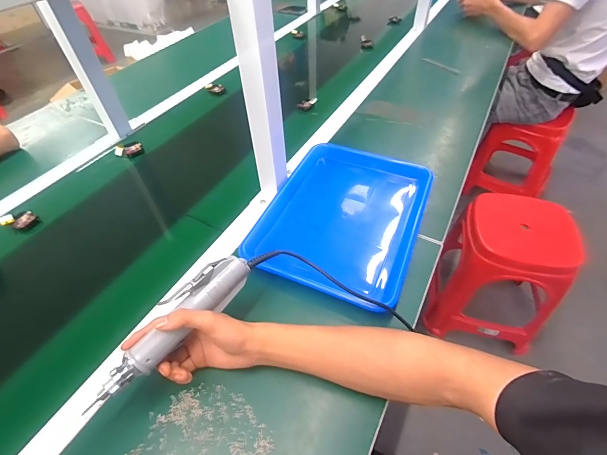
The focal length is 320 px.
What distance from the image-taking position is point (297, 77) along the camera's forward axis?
2083 millimetres

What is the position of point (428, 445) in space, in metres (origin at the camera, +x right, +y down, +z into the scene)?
(0.375, 0.655, 0.973)

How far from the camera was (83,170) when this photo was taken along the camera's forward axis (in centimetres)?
67.1

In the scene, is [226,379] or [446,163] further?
[446,163]

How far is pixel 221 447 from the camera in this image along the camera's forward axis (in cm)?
35.3

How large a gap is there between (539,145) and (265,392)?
1.642 metres

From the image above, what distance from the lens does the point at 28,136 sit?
78.6 centimetres

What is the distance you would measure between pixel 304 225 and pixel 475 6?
124.0 cm

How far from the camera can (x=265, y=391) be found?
0.388 m

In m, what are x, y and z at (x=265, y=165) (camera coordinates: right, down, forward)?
(-0.066, -0.110, 0.568)

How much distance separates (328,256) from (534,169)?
5.127 feet

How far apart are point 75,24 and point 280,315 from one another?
0.658 metres

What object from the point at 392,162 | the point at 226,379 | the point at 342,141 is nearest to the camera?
the point at 226,379

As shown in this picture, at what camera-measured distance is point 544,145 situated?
1.455 metres

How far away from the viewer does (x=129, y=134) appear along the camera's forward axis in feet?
2.552

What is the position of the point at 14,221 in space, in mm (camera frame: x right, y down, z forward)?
(-521, -11, 583)

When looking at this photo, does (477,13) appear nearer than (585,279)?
Yes

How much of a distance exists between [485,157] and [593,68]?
0.517 m

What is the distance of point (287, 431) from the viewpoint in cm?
36.6

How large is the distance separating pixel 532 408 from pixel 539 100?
4.830 ft

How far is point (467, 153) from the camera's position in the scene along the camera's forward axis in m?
0.706

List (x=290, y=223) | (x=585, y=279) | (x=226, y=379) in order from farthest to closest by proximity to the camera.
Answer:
(x=585, y=279), (x=290, y=223), (x=226, y=379)
